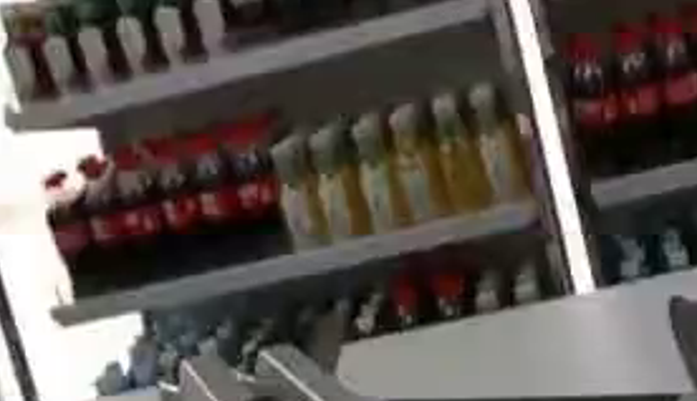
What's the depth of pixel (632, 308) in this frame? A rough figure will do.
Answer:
Roughly 2 ft.
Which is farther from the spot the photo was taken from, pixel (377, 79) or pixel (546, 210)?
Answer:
It would be pixel (377, 79).
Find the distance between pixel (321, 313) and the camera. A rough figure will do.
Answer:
Pixel (321, 313) sits about 6 ft away.
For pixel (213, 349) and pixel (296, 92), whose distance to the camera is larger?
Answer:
That's pixel (296, 92).
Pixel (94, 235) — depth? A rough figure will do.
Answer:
It's 5 ft away.
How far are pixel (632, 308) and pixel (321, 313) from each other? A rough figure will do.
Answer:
roughly 4 ft
